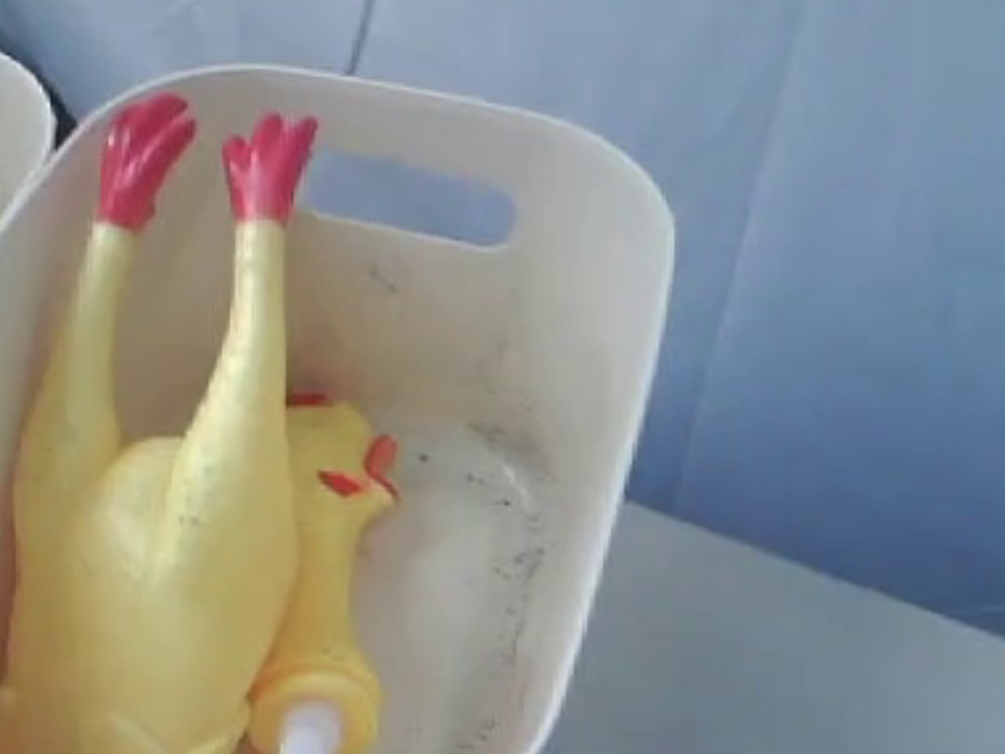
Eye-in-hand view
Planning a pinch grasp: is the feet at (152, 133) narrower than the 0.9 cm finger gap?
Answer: No.
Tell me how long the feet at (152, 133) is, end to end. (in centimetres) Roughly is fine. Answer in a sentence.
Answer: The object referred to as the feet at (152, 133) is roughly 4 cm long.
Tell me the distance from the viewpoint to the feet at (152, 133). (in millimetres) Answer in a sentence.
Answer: Seen from the camera, the feet at (152, 133) lies at a depth of 375 mm.
